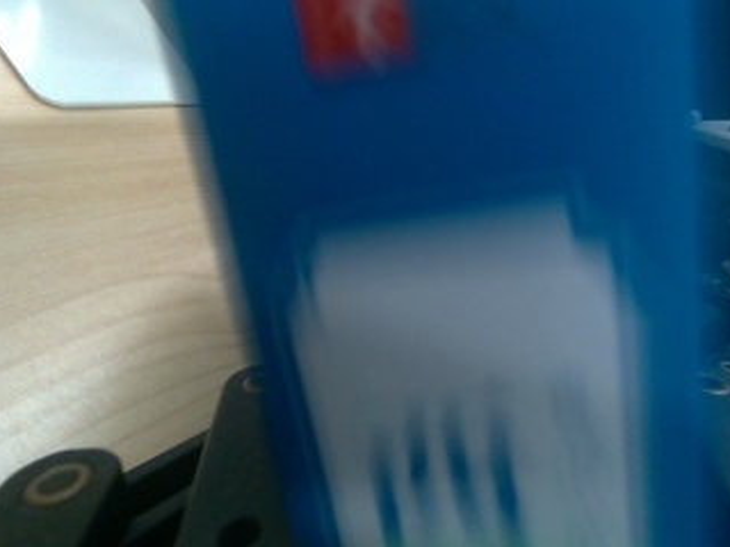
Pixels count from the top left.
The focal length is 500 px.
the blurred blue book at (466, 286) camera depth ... 5.1 centimetres
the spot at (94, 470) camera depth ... 6.9 centimetres
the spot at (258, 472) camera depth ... 6.7 centimetres
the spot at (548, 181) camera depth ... 4.8 centimetres
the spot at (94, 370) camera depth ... 16.3 centimetres
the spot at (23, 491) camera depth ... 6.6 centimetres
